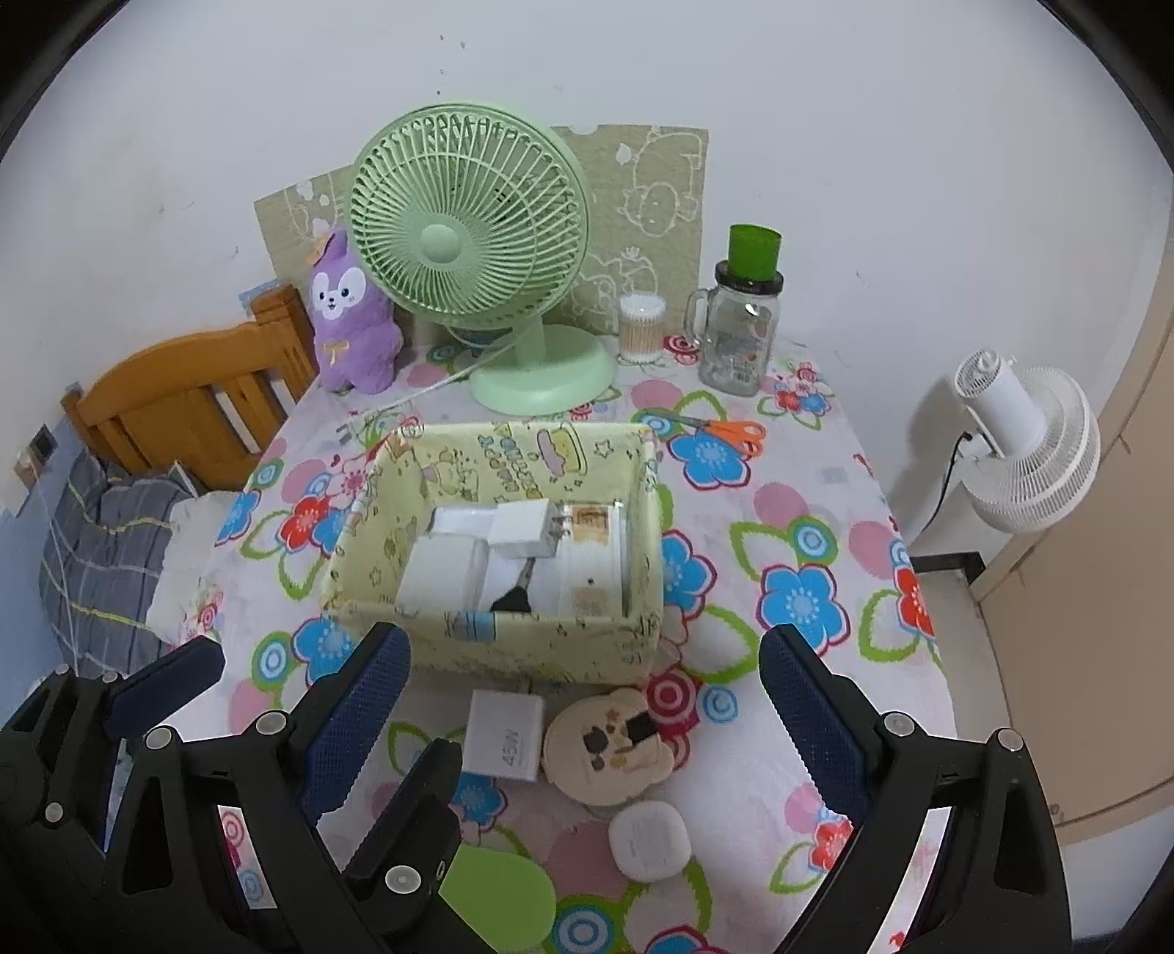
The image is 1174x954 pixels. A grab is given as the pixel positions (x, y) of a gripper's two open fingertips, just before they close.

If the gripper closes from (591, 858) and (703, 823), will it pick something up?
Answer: Yes

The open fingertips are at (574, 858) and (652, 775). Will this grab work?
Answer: No

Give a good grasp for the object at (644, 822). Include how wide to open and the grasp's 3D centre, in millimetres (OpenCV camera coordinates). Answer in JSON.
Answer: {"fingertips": [[609, 884], [685, 798]], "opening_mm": 74, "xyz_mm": [39, 206, 217]}

